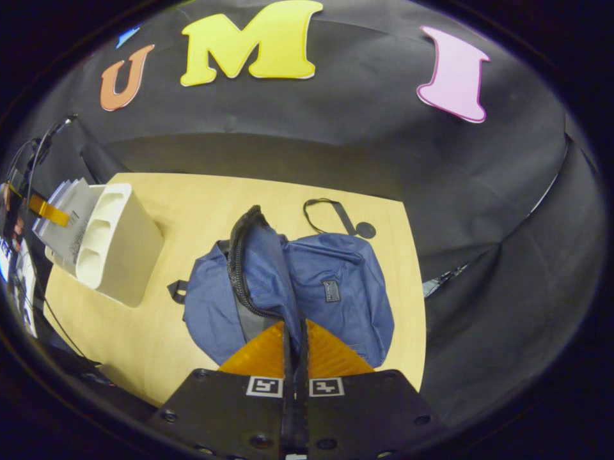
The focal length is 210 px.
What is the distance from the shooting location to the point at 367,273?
0.374 metres

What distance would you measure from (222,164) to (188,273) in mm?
360

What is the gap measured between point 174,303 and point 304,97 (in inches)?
22.01

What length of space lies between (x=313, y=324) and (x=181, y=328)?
33.3 centimetres

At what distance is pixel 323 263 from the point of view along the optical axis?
391 mm

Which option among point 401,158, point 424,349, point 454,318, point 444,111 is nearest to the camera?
point 444,111

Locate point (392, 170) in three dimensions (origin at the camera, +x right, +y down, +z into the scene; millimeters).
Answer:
(217, -171, 473)

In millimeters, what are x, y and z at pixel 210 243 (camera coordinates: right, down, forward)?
(-222, 35, 436)

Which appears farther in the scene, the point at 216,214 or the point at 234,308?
the point at 216,214

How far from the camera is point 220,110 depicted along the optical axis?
0.394 metres

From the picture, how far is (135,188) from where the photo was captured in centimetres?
52.7

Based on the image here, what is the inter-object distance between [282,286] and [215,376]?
92 millimetres

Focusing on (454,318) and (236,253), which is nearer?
(236,253)

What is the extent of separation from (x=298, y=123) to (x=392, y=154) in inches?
9.00

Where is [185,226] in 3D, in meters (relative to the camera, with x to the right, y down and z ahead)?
(-0.308, -0.012, 0.458)

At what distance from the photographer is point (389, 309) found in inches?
13.33

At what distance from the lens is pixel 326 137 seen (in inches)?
16.45

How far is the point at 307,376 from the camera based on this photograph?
0.070 m

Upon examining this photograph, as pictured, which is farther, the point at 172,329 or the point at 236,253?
the point at 172,329

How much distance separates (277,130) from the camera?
42.2 centimetres

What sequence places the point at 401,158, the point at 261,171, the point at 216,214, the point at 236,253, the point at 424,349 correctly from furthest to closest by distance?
the point at 261,171, the point at 216,214, the point at 401,158, the point at 424,349, the point at 236,253

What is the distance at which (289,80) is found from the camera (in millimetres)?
324

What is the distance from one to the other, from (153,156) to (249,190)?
0.390 meters
